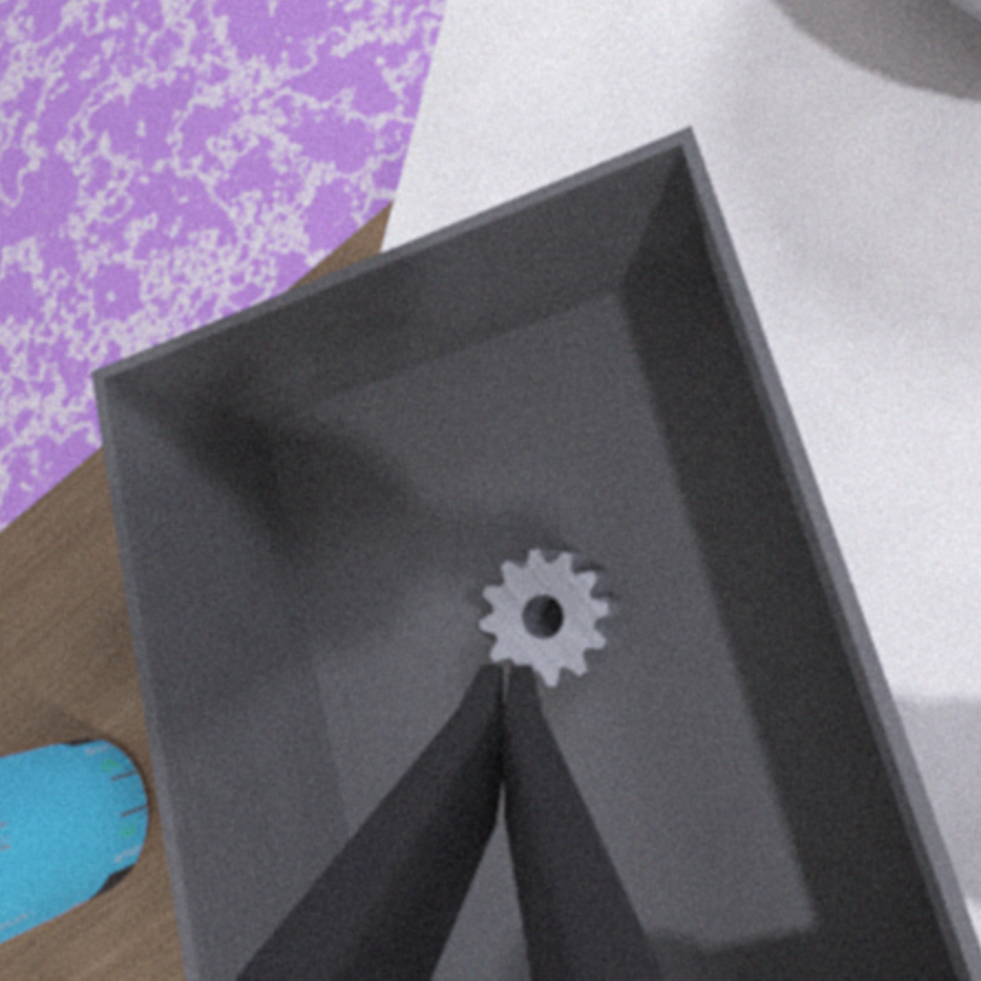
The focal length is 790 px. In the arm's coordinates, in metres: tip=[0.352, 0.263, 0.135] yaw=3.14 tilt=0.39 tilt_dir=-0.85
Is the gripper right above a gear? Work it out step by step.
Gear: at (531, 621)
Going straight down, the gripper lands at: (632, 651)
Gap right in the image ≈ -0.027 m
Gap up in the image ≈ 0.009 m
Image right, in the arm's axes = (cos(yaw), sin(yaw)) = (cos(3.14), sin(3.14)) = (-1.000, 0.002)
Image up, in the arm's axes = (-sin(yaw), cos(yaw)) = (-0.002, -1.000)
Move = gap right × image right + gap up × image up = -0.027 × (-1.000, 0.002) + 0.009 × (-0.002, -1.000) = (0.027, -0.009) m
Goal = tip + move = (0.352, 0.263) + (0.027, -0.009) = (0.379, 0.254) m
Length of the move = √(0.027² + (-0.009)²) = 0.028 m
Lined up (within 0.02 m)? 0.028 ≥ 0.02, so no
